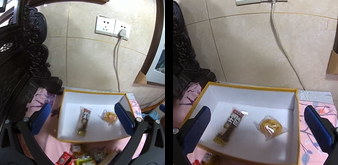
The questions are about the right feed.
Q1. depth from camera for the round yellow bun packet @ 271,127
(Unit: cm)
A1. Around 33.8 cm

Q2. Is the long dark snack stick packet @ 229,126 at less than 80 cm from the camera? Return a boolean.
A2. True

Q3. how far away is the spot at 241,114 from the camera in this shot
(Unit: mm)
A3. Around 408 mm

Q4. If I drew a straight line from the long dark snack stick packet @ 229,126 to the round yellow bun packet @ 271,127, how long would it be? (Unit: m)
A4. Around 0.141 m

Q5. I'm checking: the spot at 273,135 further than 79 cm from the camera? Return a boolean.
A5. False

